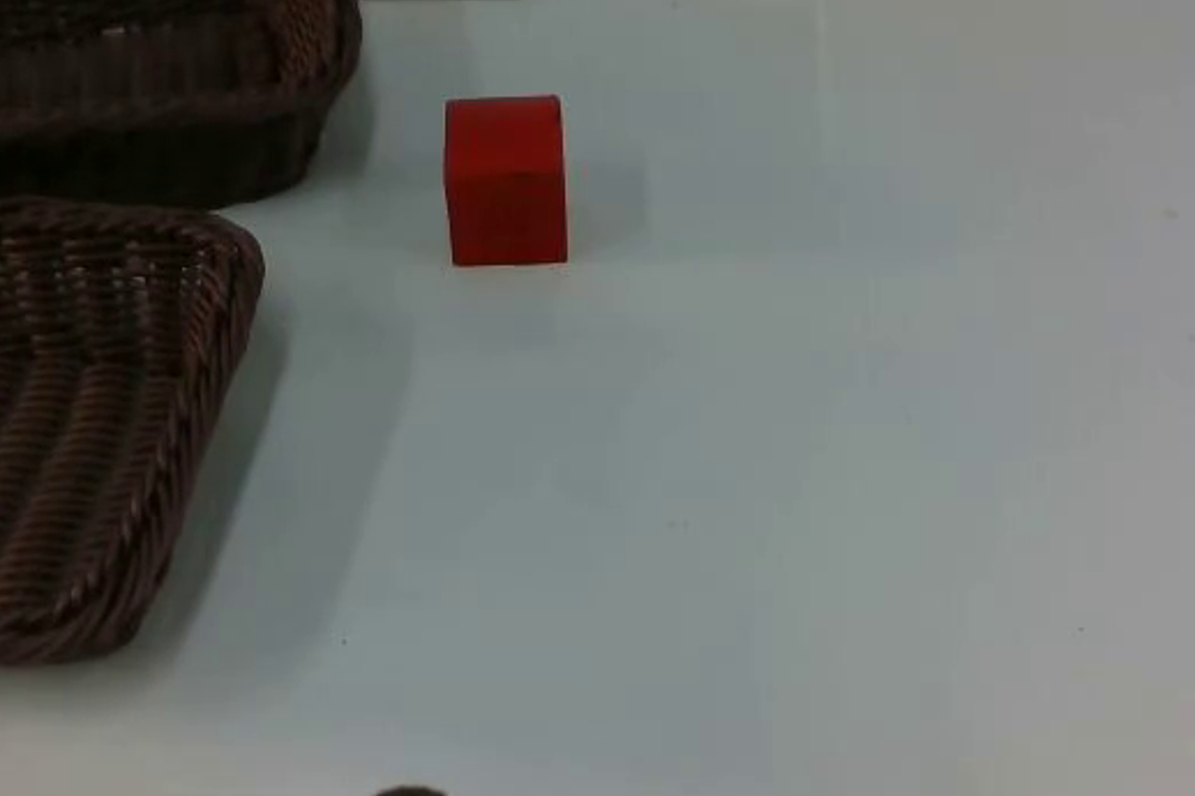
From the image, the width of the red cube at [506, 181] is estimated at 4.8 centimetres.
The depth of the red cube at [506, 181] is 55.7 centimetres.
